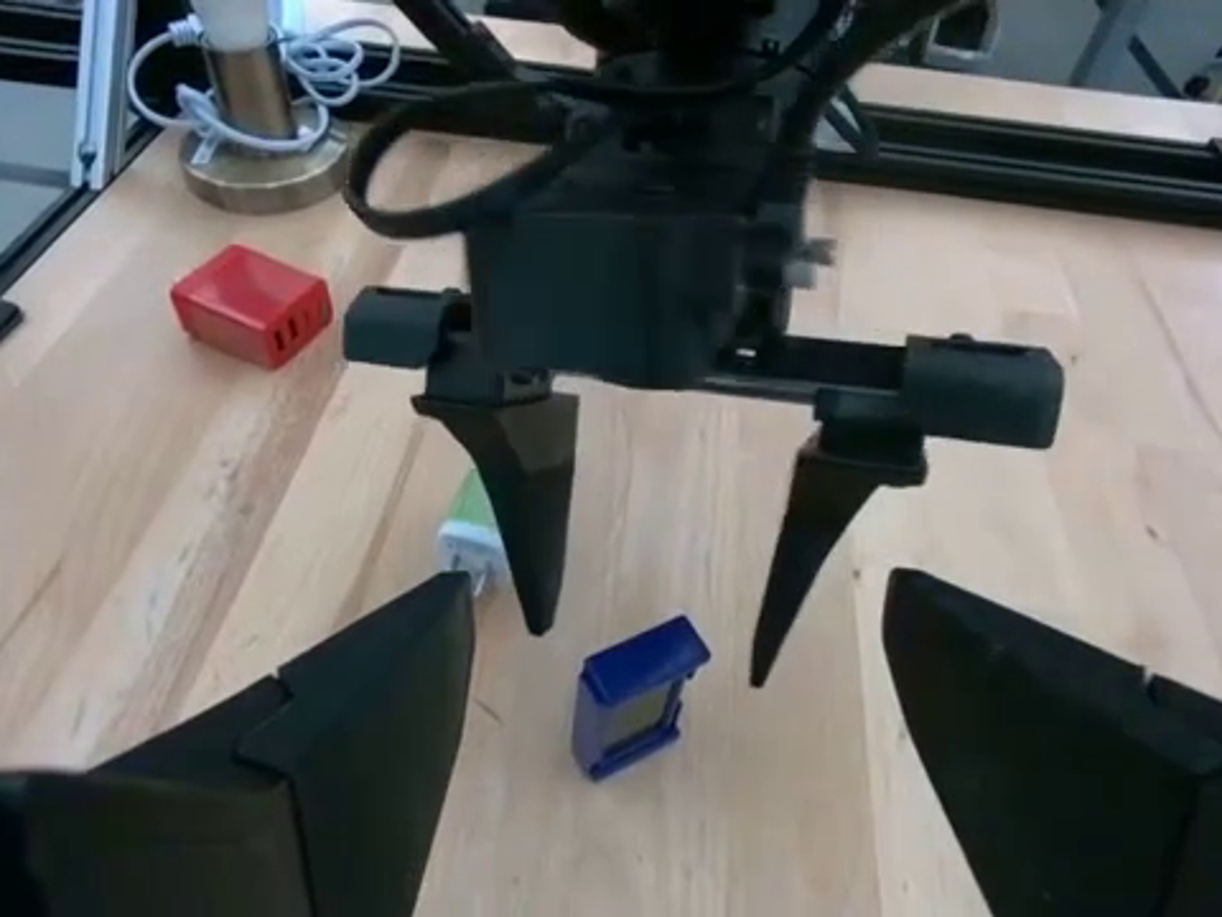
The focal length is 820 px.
Q: What's the distance to the red block from the camera position? I need it in inches. Roughly is fine. Reply in plain English.
A: Close to 15 in.
Q: how wide is the red block, more than 3 in?
A: No.
